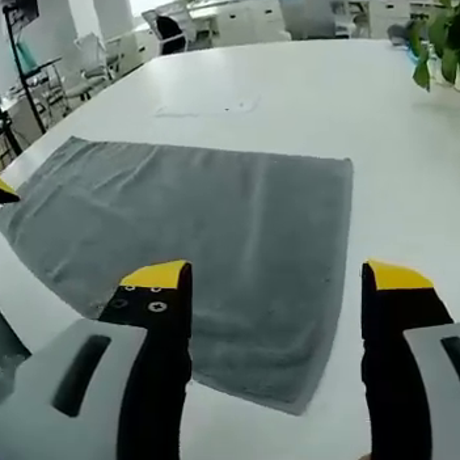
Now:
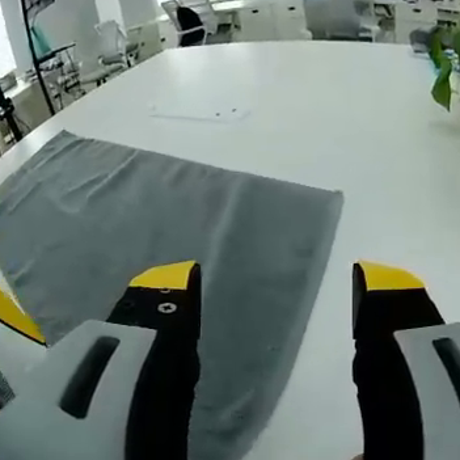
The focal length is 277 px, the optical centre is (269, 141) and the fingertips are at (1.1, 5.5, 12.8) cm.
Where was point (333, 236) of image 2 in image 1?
[350, 194]
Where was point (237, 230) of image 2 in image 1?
[269, 201]
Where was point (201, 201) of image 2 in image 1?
[232, 179]
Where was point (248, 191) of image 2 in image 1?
[271, 168]
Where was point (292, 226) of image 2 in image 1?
[316, 191]
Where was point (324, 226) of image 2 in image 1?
[342, 188]
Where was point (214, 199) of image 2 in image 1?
[243, 178]
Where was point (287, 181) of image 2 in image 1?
[302, 156]
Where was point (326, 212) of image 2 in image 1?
[341, 177]
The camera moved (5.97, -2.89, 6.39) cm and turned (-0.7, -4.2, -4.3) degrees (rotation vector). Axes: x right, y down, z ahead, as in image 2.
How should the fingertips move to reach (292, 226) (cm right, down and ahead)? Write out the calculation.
Match in image 1: (316, 191)
Lens distortion: small
With the camera's turn undone = (316, 191) rotated by (0.7, 4.2, 4.3) degrees = (333, 192)
Shift in x = 333 − 292 = 41 px
Pixels from centre = 333 − 269 = 64 px
Depth = (focal length × move right − pixels from centre × move ahead) ÷ shift = (277 × 5.97 − 64 × 6.39) ÷ 41 = (1653.69 − 408.96) ÷ 41 = 1244.73 ÷ 41 = 30.4 cm
Right of the camera ≈ 2.6 cm
Down from the camera ≈ 9.7 cm
Offset = (right, down, depth) − fingertips = (2.6, 9.7, 30.4) − (1.1, 5.5, 12.8) = (1.5, 4.2, 17.6) cm
Would closing now pinch that exact spot? no
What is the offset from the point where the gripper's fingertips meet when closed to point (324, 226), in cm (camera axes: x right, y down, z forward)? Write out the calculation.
Match in image 1: (342, 188)
Lens distortion: small
With the camera's turn undone = (342, 188) rotated by (0.7, 4.2, 4.3) degrees = (360, 192)
Shift in x = 360 − 324 = 36 px
Pixels from centre = 360 − 269 = 91 px
Depth = (focal length × move right − pixels from centre × move ahead) ÷ shift = (277 × 5.97 − 91 × 6.39) ÷ 36 = (1653.69 − 581.49) ÷ 36 = 1072.2 ÷ 36 = 29.8 cm
Right of the camera ≈ 6.1 cm
Down from the camera ≈ 9.6 cm
Offset = (right, down, depth) − fingertips = (6.1, 9.6, 29.8) − (1.1, 5.5, 12.8) = (5.0, 4.1, 17.0) cm
Would closing now pinch that exact spot? no
